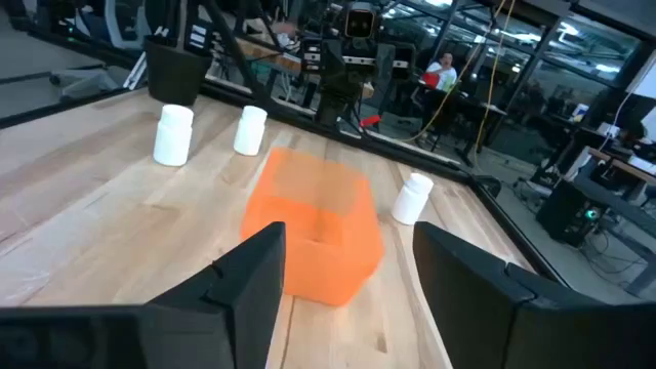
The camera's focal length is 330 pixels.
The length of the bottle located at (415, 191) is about 8 cm.
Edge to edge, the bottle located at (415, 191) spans 4 cm.
